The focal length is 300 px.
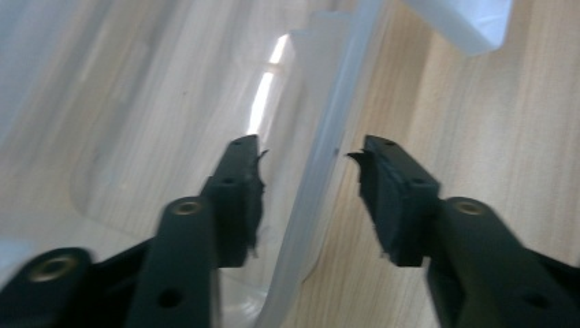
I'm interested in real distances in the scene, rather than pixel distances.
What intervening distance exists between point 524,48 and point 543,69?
15 mm

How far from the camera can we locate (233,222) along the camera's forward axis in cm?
8.1

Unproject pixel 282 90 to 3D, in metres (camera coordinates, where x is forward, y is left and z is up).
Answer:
(0.184, 0.004, 0.045)

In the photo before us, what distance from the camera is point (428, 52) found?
6.70 inches

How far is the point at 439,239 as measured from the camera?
0.239 feet

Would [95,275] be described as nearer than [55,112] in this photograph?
Yes

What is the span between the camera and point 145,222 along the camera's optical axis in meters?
0.182

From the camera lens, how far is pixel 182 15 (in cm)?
21.5

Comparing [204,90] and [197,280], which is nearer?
[197,280]

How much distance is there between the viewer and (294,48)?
0.189 meters

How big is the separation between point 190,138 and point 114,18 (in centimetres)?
12.8

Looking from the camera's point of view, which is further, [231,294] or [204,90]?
[204,90]

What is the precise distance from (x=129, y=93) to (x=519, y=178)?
0.793 feet

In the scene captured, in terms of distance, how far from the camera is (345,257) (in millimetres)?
153

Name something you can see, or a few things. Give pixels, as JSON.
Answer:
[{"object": "clear box wall", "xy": [322, 185]}]

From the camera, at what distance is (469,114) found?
15.8 cm

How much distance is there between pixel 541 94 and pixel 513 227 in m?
0.071

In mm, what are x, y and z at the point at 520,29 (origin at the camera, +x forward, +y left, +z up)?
(163, -128, 74)
